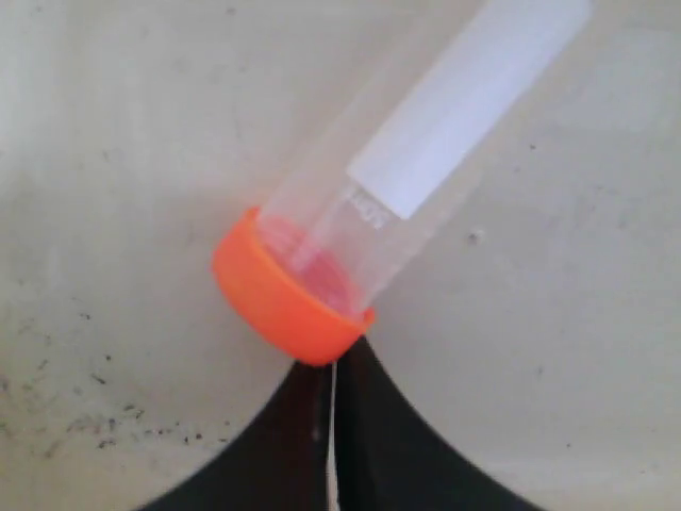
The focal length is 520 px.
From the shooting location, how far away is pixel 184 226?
122 mm

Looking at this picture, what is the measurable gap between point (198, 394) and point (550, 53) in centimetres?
11.7

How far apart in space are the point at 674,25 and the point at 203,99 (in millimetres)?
97

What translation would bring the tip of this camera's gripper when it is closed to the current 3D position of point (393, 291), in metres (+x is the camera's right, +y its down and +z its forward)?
(0.014, -0.018, 0.007)

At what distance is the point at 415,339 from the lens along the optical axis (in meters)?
0.132

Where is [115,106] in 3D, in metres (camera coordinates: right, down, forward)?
(-0.048, -0.027, 0.113)

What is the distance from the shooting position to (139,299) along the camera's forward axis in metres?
0.130

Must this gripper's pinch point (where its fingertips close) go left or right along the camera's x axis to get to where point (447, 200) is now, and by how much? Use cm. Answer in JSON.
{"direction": "right", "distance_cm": 2.5}

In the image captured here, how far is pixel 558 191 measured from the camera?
11.8 centimetres

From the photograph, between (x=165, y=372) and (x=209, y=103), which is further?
(x=165, y=372)

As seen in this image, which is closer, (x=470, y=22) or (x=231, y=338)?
(x=470, y=22)

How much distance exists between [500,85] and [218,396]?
0.103 meters

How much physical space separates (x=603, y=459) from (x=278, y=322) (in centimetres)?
11.0

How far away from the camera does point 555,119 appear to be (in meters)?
0.113

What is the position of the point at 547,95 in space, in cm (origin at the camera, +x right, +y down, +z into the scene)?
(4.4, -2.9, 11.1)

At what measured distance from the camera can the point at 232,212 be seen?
121 millimetres

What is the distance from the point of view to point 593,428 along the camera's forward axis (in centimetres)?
14.1

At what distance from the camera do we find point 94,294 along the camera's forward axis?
0.424ft

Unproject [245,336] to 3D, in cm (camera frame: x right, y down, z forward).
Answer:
(-2.4, 2.6, 13.3)

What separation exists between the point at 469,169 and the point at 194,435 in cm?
10.2

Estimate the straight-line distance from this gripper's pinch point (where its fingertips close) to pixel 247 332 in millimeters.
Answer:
27

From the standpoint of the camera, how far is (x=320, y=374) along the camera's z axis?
0.315 ft

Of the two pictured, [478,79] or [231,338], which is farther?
[231,338]

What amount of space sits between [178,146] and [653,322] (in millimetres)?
120

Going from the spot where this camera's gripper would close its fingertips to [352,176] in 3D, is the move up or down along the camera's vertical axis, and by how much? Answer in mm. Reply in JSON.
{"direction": "up", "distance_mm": 45}
